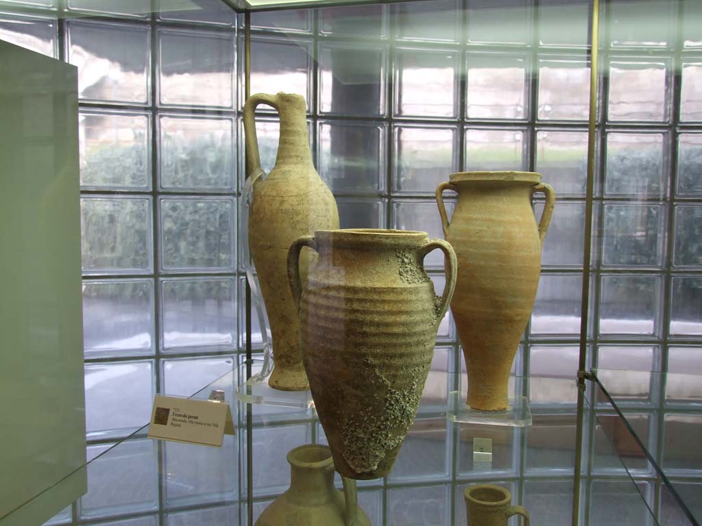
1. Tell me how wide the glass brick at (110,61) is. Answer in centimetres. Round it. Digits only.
22
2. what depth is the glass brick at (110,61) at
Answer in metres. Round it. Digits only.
2.24
